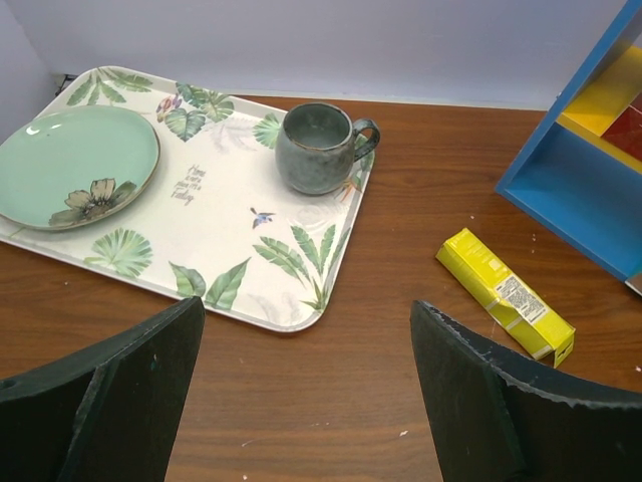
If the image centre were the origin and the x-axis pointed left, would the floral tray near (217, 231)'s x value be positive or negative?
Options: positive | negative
positive
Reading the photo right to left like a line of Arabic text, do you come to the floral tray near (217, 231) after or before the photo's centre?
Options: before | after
after
